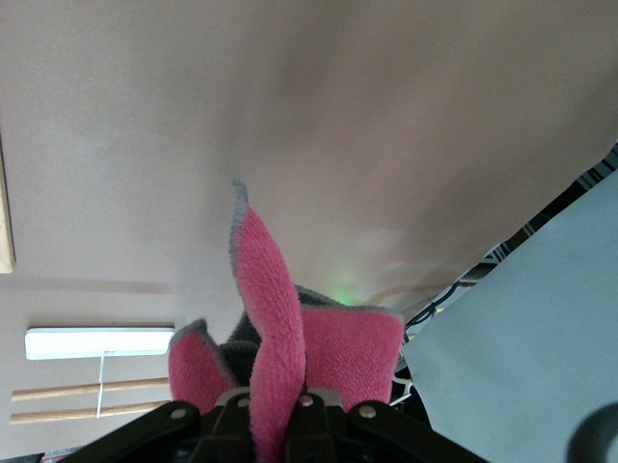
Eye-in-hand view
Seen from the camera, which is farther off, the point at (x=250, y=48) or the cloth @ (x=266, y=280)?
point at (x=250, y=48)

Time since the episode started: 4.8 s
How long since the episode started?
It has been 4.8 seconds since the episode started.

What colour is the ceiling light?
White

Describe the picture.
A black gripper holds up a fuzzy pink and grey cloth beneath a pale ceiling with a rectangular light and wooden bars, with a light blue surface on the right.

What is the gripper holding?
A pink and grey cloth

